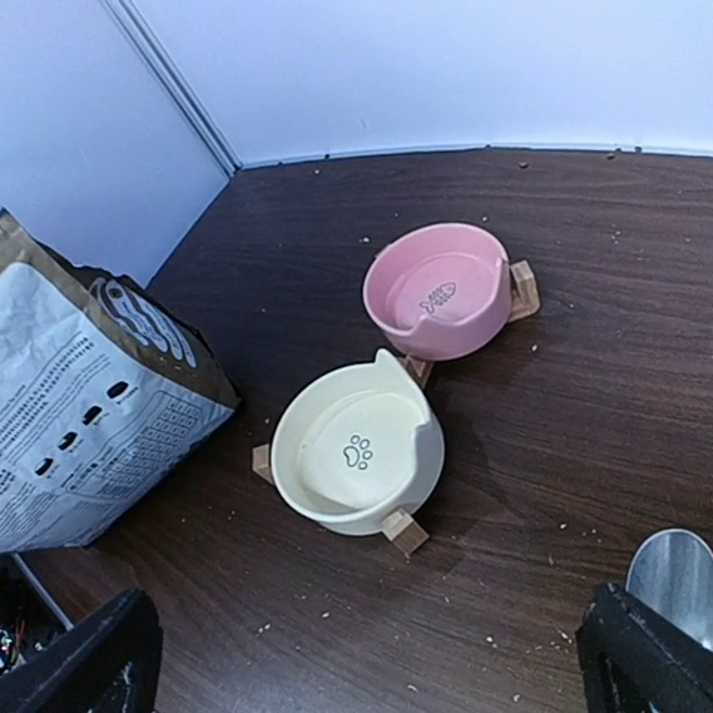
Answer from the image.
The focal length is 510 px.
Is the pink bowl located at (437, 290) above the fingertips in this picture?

Yes.

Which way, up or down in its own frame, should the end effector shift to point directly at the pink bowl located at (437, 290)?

Down.

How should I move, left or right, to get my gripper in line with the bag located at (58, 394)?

Left.

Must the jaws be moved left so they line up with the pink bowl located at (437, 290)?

No.

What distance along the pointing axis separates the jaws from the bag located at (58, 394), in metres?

0.208 metres.

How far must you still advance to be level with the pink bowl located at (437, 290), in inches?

14.5 inches.

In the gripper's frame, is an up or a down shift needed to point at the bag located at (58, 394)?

Down.

